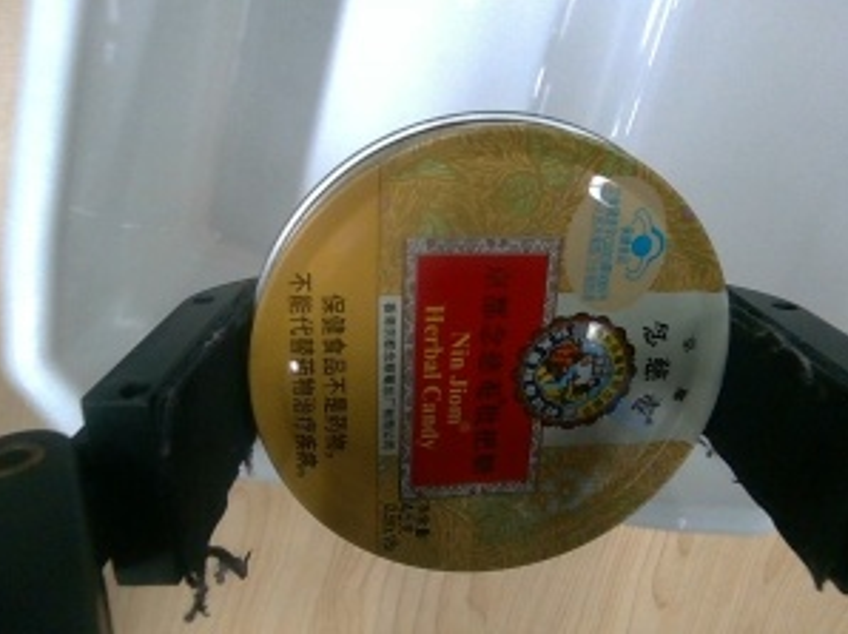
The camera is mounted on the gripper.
The round candy tin is roughly 6.5 centimetres across.
